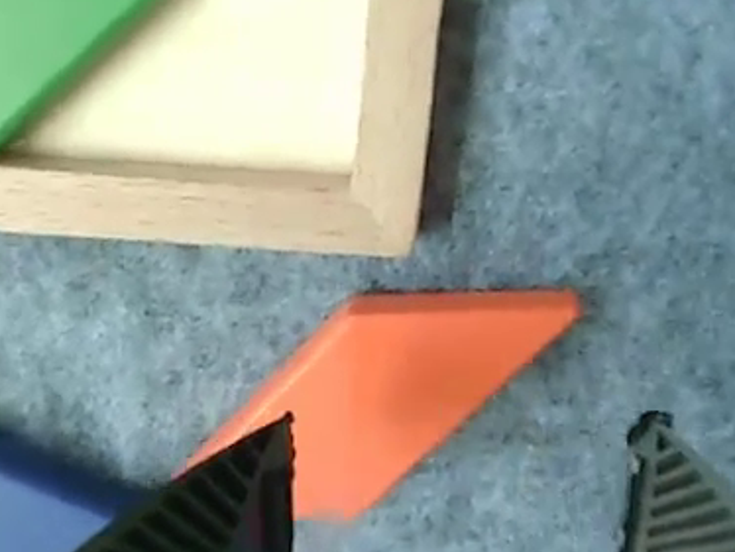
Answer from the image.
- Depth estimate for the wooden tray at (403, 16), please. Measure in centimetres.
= 11.6
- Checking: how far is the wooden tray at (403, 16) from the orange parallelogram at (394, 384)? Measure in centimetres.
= 5.3
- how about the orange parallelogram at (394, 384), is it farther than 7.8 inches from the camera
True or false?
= False.
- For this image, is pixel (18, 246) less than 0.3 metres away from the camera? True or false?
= True.
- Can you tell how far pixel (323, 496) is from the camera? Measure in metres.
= 0.142
